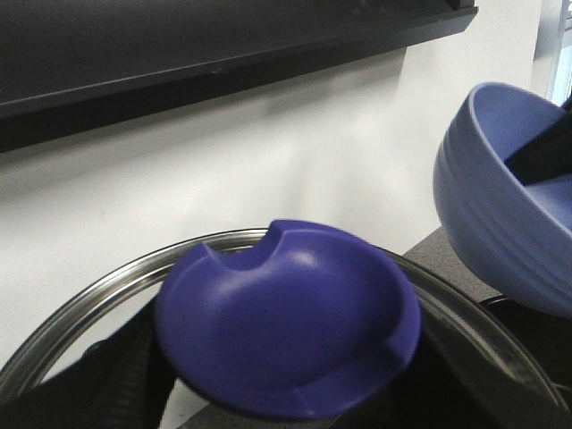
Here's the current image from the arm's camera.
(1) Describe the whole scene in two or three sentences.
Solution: A glossy, dark purple-blue rounded object with a notch in its top edge sits at the lower center, with a curved silvery rim around it. A light blue bowl-like object is tilted at the right edge, next to something black. Behind them is a plain white surface with a long black horizontal piece above it.
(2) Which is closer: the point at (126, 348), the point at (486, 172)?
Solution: point at (126, 348)
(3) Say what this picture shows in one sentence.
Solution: A close view of a dark purple-blue rounded object in front of a shiny metallic rim, with a light blue bowl-like object to the right and a white wall behind.
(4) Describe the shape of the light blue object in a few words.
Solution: Rounded, like a bowl
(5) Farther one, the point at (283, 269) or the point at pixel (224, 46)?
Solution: point at pixel (224, 46)
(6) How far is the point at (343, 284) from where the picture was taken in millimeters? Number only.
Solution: 119
